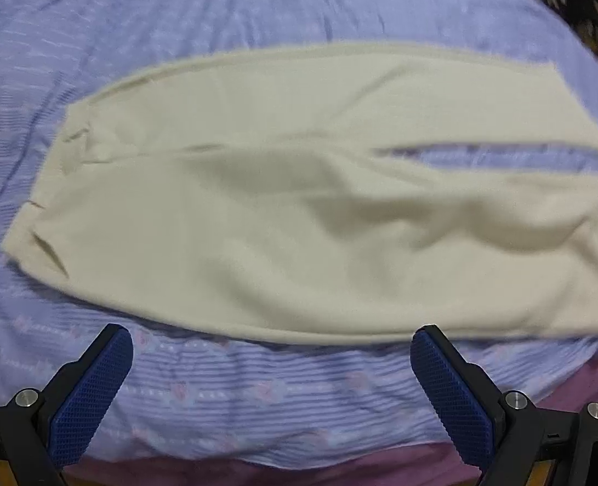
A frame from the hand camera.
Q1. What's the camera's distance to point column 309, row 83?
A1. 44.7 cm

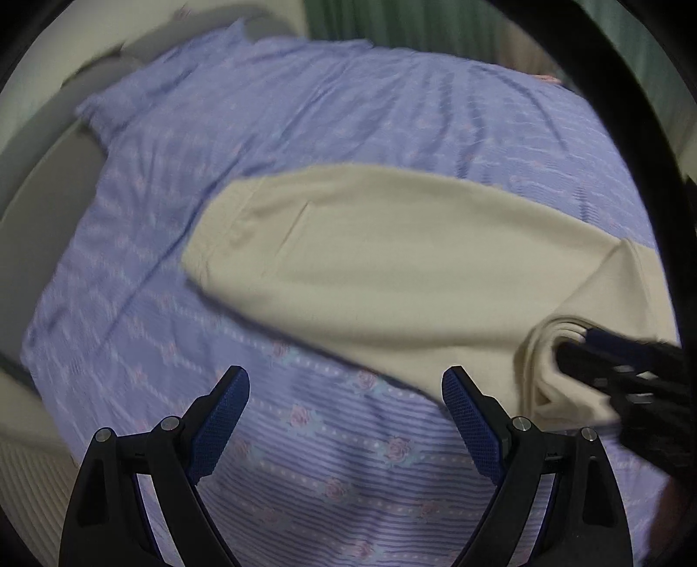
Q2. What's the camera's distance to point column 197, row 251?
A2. 26.2 cm

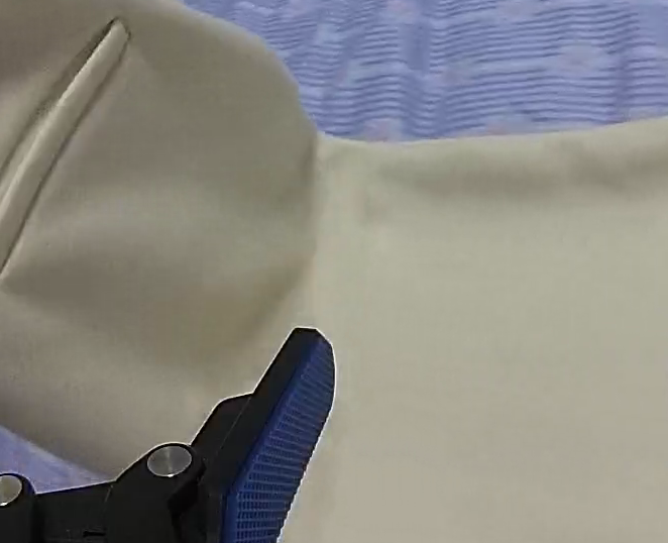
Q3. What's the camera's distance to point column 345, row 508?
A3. 29.3 cm

